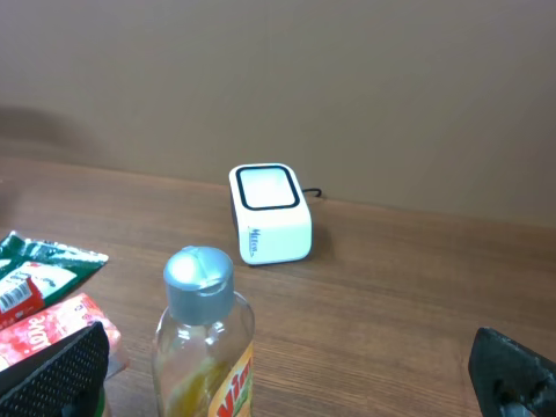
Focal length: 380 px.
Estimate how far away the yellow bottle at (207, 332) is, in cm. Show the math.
True span ≈ 4.7 cm
Opposite edges: (157, 330), (252, 334)
Apparent span = √((252 - 157)² + (334 - 330)²) = 95 px
Depth = focal length · true span / apparent span = 380 · 4.7 / 95 = 18.8 cm
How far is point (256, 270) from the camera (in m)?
0.45
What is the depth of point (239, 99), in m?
0.61
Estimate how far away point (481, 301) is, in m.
0.41
